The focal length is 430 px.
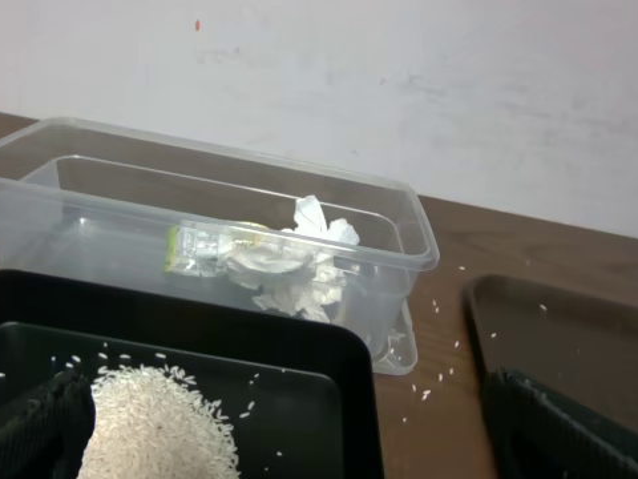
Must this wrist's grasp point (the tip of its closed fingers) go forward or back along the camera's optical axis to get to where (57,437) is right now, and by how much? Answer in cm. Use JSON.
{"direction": "back", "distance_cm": 1.7}

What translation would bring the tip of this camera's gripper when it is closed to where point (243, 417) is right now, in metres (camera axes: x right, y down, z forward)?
(-0.039, 0.077, 0.172)

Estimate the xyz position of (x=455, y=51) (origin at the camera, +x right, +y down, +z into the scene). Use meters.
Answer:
(0.159, -0.221, 0.519)

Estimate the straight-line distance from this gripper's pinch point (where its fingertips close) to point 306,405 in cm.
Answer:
20.4

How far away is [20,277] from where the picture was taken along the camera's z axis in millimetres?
272

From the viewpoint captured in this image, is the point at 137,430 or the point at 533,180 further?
the point at 533,180

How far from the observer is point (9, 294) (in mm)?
276

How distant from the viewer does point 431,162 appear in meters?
0.593

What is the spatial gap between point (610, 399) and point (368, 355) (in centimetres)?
21.2

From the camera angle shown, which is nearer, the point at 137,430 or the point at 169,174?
the point at 137,430

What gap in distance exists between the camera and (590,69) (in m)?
0.524

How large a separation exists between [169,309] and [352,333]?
0.409 feet

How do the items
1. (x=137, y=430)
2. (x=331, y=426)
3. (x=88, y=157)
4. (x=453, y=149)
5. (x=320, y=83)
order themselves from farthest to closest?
(x=453, y=149) > (x=320, y=83) > (x=88, y=157) > (x=331, y=426) > (x=137, y=430)

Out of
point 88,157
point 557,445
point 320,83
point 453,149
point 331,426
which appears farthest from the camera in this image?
point 453,149

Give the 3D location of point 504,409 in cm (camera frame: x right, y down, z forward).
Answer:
(3.8, 3.5, 9.2)

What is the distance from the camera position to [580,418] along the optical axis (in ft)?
0.237

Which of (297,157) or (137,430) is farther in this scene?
(297,157)

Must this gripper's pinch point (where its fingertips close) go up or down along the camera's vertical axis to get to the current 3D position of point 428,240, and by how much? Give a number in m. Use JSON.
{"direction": "up", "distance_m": 0.033}

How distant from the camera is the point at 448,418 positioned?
0.305m

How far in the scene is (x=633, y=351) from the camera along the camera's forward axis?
0.409m

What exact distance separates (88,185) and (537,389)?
1.284 feet

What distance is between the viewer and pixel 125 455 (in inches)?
9.02

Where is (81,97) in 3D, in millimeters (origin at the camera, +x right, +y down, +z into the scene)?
(-331, -198, 574)

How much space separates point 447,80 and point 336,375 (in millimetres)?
397

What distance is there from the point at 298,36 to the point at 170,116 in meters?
0.203

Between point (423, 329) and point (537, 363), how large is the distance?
0.094m

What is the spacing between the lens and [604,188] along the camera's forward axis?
0.602 meters
